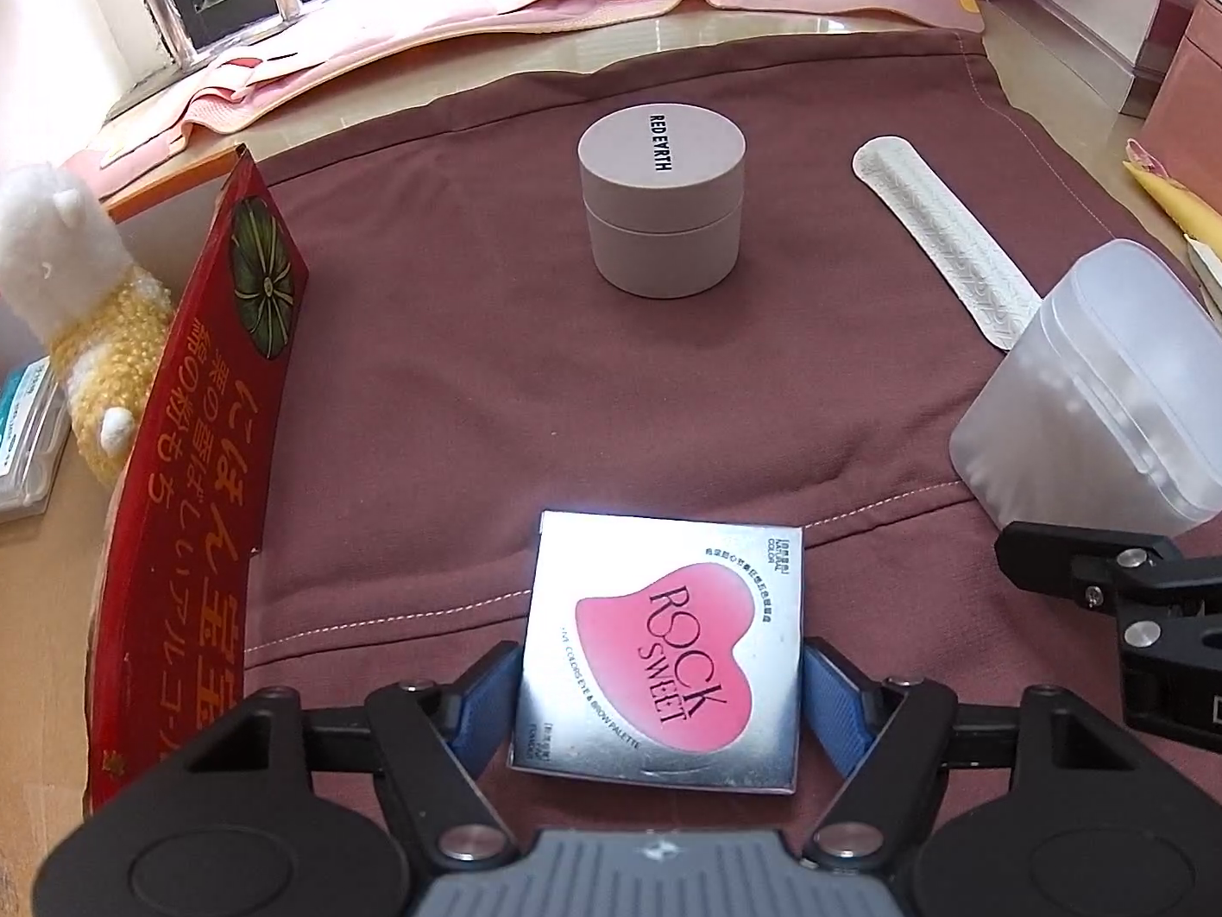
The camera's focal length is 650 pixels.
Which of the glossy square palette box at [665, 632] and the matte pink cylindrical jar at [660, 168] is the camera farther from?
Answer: The matte pink cylindrical jar
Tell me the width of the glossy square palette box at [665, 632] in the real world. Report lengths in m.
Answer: Approx. 0.064 metres
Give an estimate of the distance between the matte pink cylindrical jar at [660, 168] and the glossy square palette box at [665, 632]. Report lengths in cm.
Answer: Approx. 13.9 centimetres
